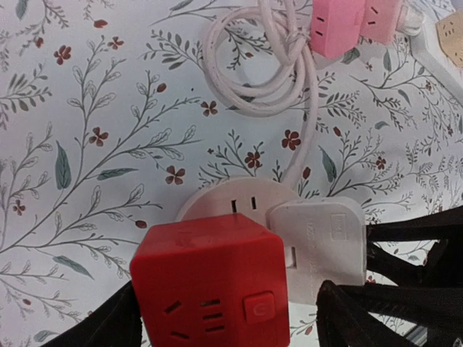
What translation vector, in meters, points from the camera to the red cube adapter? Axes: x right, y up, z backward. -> (-0.007, -0.038, -0.083)
